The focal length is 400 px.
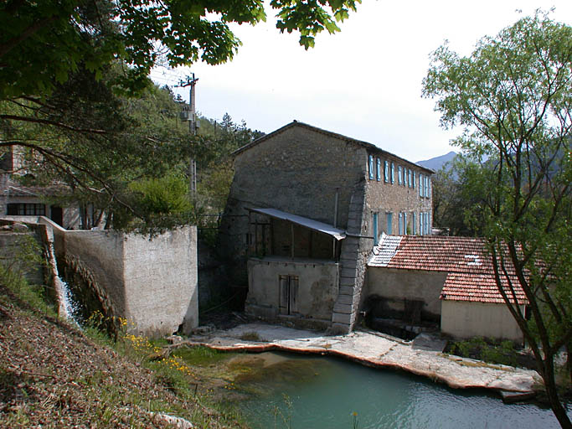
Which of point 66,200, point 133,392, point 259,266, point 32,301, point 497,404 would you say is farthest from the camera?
point 259,266

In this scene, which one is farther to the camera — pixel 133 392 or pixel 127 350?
pixel 127 350

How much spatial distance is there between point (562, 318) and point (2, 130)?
41.2 feet

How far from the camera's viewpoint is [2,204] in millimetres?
17328

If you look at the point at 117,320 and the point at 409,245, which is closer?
the point at 117,320

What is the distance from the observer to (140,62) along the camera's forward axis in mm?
6137

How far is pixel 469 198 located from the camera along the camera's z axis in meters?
8.84

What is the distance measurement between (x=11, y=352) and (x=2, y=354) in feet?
0.56

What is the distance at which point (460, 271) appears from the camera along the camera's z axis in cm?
1463

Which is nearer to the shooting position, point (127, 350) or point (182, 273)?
point (127, 350)

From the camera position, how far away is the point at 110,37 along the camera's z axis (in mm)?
5684

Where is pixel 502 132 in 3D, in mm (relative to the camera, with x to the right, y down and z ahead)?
(4598, -1738, 8508)

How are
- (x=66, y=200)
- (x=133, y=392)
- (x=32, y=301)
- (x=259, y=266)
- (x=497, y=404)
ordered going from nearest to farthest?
(x=133, y=392)
(x=32, y=301)
(x=497, y=404)
(x=66, y=200)
(x=259, y=266)

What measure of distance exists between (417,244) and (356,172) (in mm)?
4058

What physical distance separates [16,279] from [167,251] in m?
5.34

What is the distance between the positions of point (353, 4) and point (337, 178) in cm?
1176

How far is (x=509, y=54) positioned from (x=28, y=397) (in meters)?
9.82

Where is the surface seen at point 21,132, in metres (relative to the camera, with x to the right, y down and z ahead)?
(-6.29, -1.94, 9.50)

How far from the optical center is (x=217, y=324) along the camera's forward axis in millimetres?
15453

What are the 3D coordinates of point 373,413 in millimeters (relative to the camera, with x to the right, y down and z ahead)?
(2068, 4723, 9492)

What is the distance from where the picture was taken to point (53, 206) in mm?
21688

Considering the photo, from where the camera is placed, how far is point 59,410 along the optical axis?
4289 millimetres

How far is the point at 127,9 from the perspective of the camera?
19.1 ft
